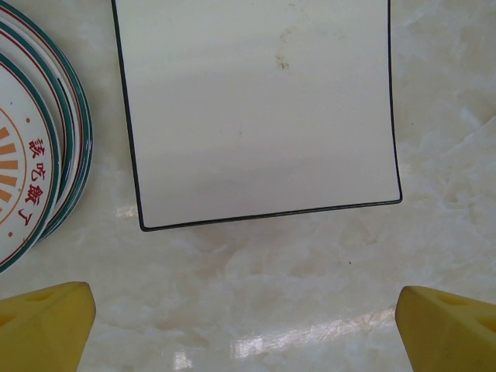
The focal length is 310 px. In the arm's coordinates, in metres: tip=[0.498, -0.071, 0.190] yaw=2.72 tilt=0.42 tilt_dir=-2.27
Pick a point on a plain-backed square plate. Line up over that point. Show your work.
Plain-backed square plate: pixel (259, 108)
Spot straight below the gripper: (220, 218)
Error right in the image ≈ 0.032 m
Error up in the image ≈ 0.093 m
Image right, in the arm's axes = (cos(yaw), sin(yaw)) = (cos(2.72), sin(2.72)) = (-0.912, 0.409)
Image up, in the arm's axes = (-sin(yaw), cos(yaw)) = (-0.409, -0.912)
Move = error right · image right + error up · image up = 0.032 · (-0.912, 0.409) + 0.093 · (-0.409, -0.912) = (-0.067, -0.072) m
Target = tip + move = (0.498, -0.071) + (-0.067, -0.072) = (0.431, -0.143) m
Length of the move = √((-0.067)² + (-0.072)²) = 0.098 m
Lined up before moving (within 0.02 m)? 0.098 ≥ 0.02, so no
